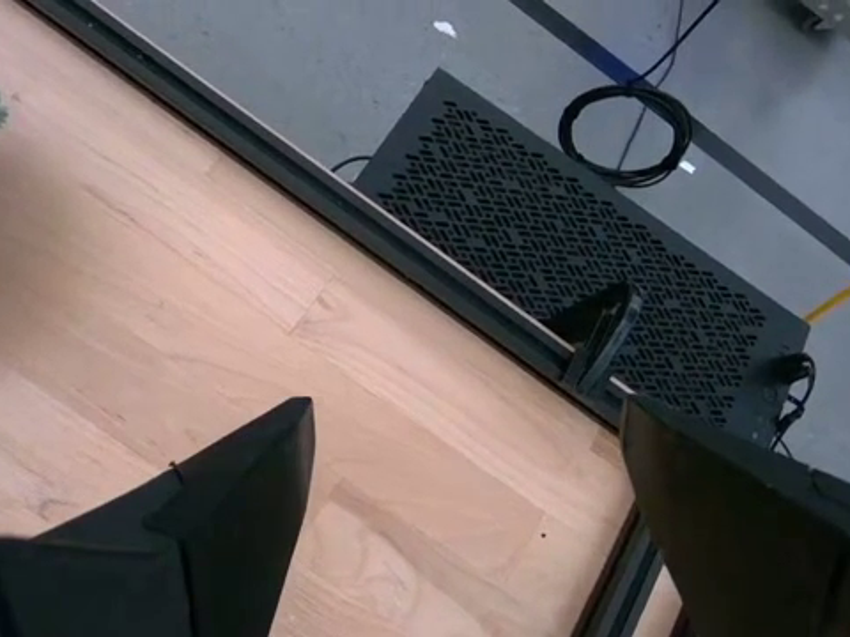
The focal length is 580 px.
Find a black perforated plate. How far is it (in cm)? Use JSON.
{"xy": [477, 184], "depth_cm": 70.4}
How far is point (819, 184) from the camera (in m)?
1.56
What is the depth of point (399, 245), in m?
0.34
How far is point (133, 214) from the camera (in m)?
0.32
